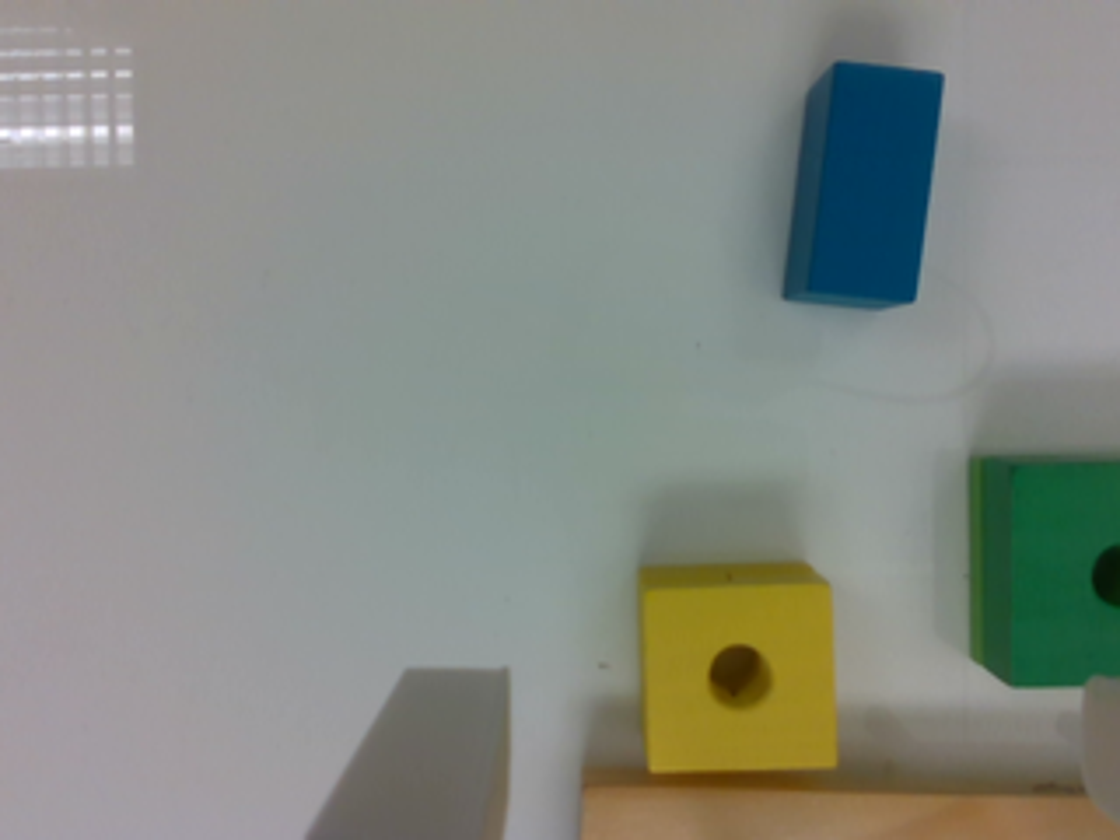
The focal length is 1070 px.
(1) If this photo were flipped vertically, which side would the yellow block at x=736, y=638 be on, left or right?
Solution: Right.
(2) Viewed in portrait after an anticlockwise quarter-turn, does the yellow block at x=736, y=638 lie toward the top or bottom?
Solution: Top.
